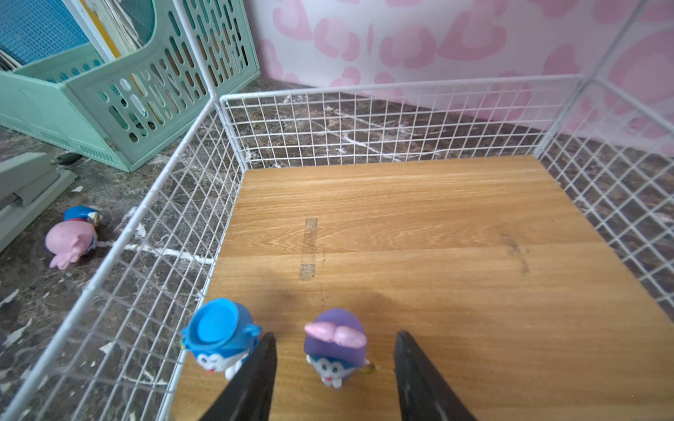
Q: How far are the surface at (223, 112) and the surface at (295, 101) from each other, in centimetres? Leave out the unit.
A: 17.1
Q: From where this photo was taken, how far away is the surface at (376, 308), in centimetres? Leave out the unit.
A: 15.2
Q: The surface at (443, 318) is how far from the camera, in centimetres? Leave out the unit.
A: 14.7
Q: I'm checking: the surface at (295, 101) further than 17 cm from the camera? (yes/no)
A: Yes.
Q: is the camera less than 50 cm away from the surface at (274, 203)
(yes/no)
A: Yes.
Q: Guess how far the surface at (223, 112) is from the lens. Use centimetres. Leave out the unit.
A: 19.9
